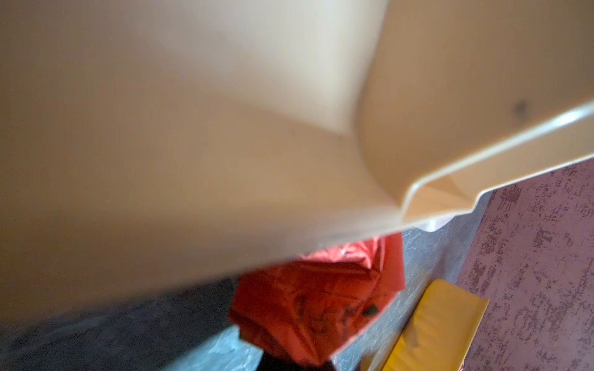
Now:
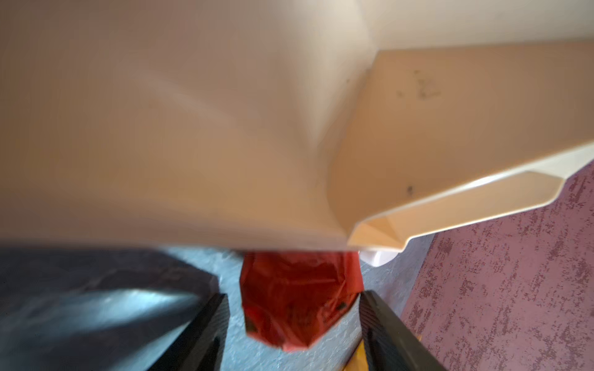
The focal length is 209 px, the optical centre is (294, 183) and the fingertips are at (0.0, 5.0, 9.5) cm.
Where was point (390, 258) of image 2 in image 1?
[450, 219]
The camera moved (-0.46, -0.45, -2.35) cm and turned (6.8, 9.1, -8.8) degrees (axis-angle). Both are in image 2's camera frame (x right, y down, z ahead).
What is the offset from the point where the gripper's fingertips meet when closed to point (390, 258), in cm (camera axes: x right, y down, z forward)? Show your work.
Match in image 1: (450, 219)
Lens distortion: small
Without the rotation = (450, 219) rotated by (-6.8, -9.1, 8.8) degrees = (399, 260)
Parallax in x = 399 - 390 = 9 px, too small to triangulate
Depth by eye ≈ 18.5 cm
Right of the camera ≈ 8.6 cm
Down from the camera ≈ 6.2 cm
Offset = (right, down, depth) - fingertips = (8.6, 6.2, 18.5) - (0.0, 5.0, 9.5) = (8.6, 1.2, 9.0) cm
Would the fingertips close on that exact spot? no
